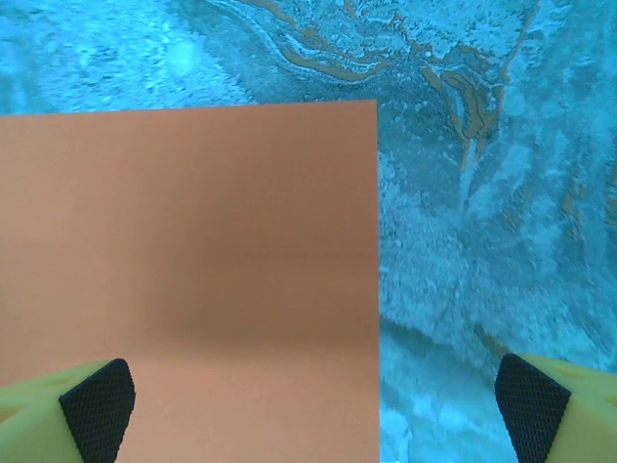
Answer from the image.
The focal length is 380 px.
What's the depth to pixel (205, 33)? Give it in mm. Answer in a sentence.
Pixel (205, 33) lies at roughly 126 millimeters from the camera.
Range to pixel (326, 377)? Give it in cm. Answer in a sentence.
Measured from the camera, pixel (326, 377) is 11.9 centimeters away.
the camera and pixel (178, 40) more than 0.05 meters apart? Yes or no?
yes
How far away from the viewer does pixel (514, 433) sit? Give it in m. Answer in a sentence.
The camera is separated from pixel (514, 433) by 0.087 meters.
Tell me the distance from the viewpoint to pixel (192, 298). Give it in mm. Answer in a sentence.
Seen from the camera, pixel (192, 298) lies at a depth of 124 millimeters.
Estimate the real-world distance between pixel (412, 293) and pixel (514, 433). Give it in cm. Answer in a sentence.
The straight-line distance between pixel (412, 293) and pixel (514, 433) is 4.4 centimeters.
